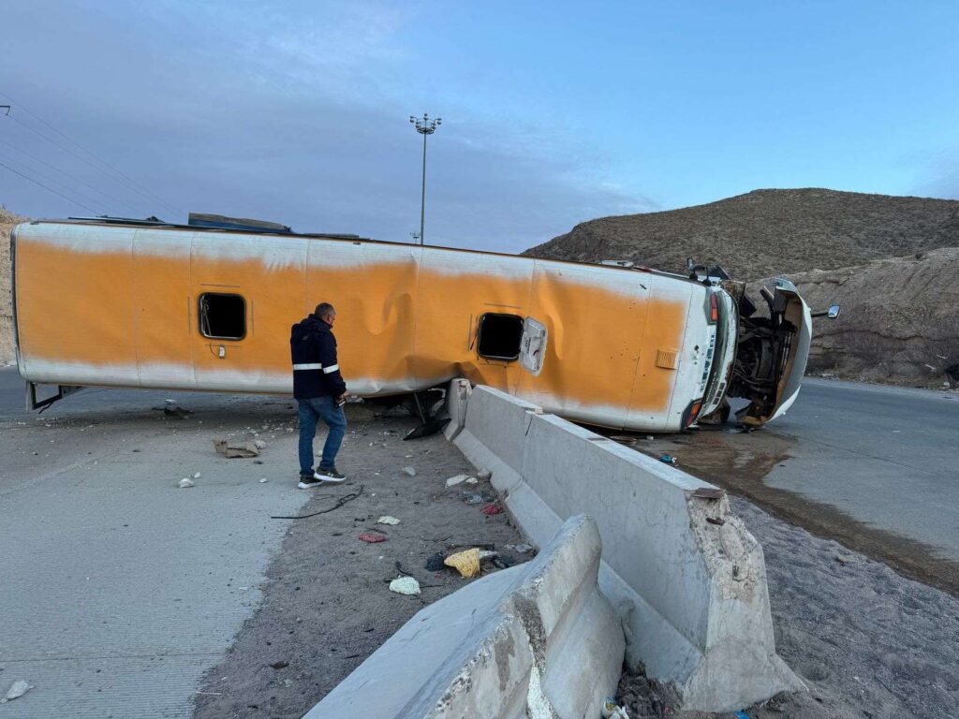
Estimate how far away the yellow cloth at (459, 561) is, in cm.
372.8
